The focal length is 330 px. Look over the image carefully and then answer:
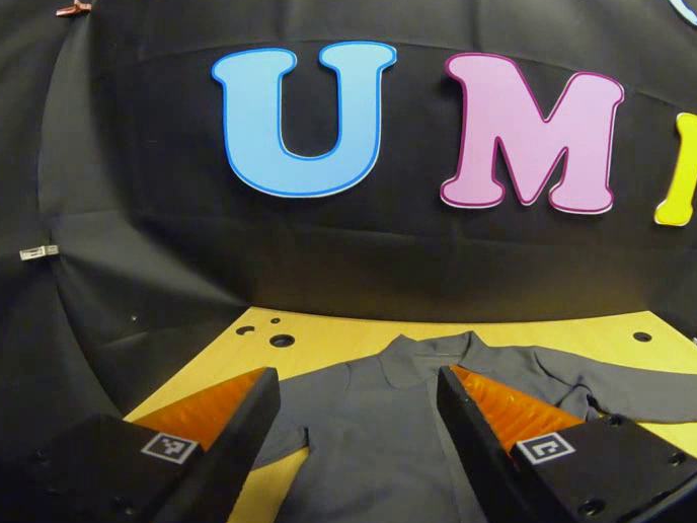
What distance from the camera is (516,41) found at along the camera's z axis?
351 mm

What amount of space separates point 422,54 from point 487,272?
468 mm

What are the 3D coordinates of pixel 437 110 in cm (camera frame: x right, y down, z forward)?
(14.3, -27.3, 45.6)

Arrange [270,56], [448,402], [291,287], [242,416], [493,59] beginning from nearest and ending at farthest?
1. [242,416]
2. [448,402]
3. [493,59]
4. [270,56]
5. [291,287]

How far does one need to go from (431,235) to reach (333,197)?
19.6 cm

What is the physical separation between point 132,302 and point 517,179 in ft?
2.938

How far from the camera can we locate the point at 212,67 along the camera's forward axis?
18.58 inches

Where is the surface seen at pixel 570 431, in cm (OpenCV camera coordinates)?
(6.9, 6.4, 7.1)

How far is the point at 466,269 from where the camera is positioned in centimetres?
60.4

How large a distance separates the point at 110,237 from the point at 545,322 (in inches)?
41.76

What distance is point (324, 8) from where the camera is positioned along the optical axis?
0.386 metres

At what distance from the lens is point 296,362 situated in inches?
22.92

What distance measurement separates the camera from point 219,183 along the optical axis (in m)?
0.597

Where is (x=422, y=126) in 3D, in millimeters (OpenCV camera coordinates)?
(122, -249, 476)

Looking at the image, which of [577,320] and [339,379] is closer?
[339,379]

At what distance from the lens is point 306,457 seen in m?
0.354

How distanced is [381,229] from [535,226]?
28.8 cm

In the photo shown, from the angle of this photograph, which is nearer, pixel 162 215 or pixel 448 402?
pixel 448 402

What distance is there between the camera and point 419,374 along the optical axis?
53.0 cm

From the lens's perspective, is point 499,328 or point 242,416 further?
point 499,328

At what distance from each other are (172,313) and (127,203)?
0.335 metres

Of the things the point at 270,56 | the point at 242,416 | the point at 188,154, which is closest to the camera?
the point at 242,416

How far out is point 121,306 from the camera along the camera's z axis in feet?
2.169
